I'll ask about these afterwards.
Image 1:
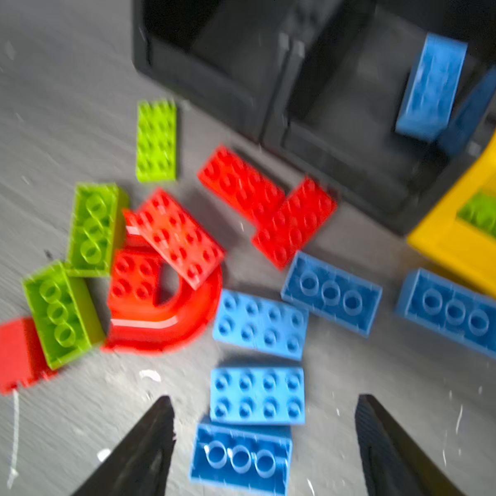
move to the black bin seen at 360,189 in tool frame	6 cm right; 4 cm up; 12 cm forward
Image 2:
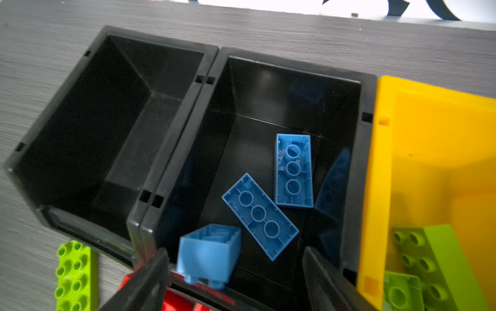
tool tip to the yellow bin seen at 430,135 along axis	7 cm
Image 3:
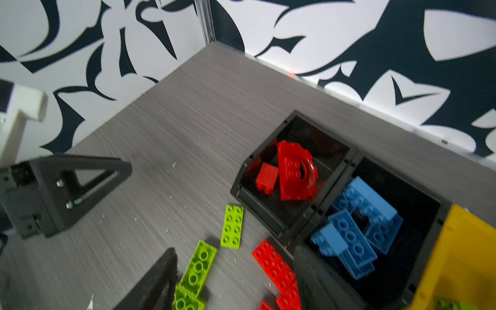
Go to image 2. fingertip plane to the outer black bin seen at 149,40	13 cm
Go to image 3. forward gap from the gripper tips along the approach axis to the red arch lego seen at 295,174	19 cm
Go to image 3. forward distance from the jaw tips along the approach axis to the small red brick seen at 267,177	20 cm
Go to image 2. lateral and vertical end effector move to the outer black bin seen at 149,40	8 cm left; 10 cm up
